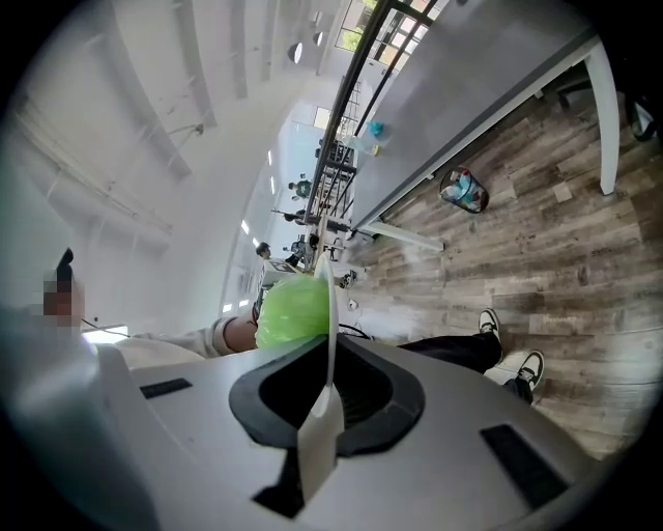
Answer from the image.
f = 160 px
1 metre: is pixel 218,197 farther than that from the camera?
Yes
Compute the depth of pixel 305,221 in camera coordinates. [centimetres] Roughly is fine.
Roughly 267 centimetres
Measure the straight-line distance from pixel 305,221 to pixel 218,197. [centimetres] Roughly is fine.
Roughly 175 centimetres
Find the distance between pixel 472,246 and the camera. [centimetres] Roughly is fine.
Roughly 72 centimetres
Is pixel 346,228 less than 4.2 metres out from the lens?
Yes
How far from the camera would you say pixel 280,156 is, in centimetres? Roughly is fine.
Roughly 404 centimetres
